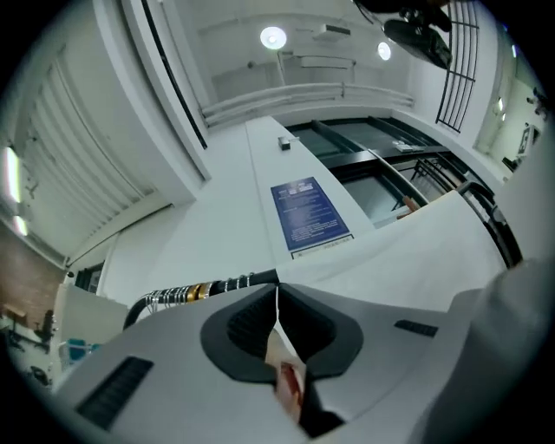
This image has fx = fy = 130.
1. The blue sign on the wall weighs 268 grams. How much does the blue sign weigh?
The blue sign weighs 268 grams.
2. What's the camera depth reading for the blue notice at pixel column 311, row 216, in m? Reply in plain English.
That's 0.656m.
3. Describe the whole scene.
A fisheye view looks up inside a white-walled room with bright ceiling lights and pipes. A blue sign with pale text hangs on the wall beside dark-framed windows. In the foreground are a grey surface and black gripper fingers with something thin and pale between them.
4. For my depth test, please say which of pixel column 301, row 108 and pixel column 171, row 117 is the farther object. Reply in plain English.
Pixel column 301, row 108 is deeper.
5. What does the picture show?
It shows a wide-angle view past a black gripper toward a white wall with a blue sign, windows and ceiling lights.
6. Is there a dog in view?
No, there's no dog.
